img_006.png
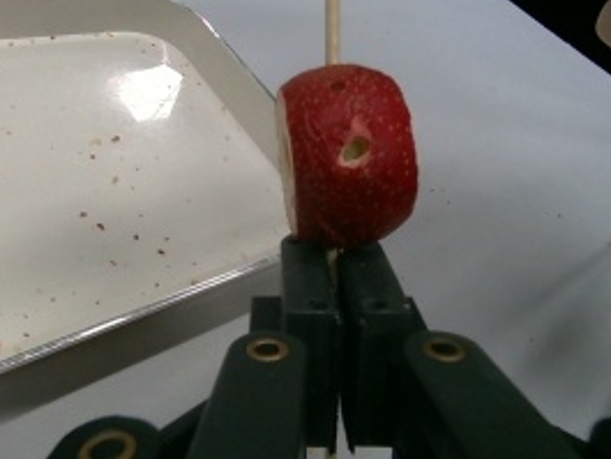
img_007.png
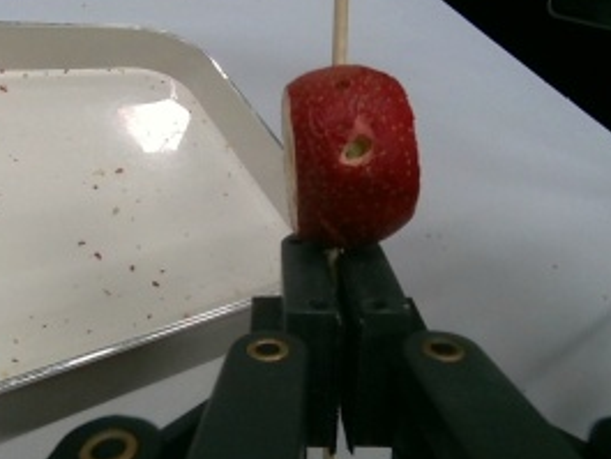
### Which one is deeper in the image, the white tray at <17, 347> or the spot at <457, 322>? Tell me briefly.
That's the spot at <457, 322>.

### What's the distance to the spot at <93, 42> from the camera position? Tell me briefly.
Approximately 21.5 cm.

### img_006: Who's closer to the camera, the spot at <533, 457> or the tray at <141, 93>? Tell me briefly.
Looks like the spot at <533, 457>.

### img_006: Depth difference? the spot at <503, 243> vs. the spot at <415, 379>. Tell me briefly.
Estimated 15.7 cm.

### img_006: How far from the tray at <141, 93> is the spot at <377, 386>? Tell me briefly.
Somewhere around 16.6 cm.

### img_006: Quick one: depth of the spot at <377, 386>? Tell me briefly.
The depth is 7.6 cm.

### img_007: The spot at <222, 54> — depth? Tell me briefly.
The depth is 27.5 cm.

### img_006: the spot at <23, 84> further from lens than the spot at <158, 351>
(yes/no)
Yes.

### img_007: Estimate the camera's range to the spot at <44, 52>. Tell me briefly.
Somewhere near 20.4 cm.

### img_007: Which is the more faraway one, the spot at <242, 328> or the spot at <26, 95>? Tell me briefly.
The farther one is the spot at <26, 95>.

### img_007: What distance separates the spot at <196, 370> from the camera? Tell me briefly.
Somewhere near 14.5 cm.

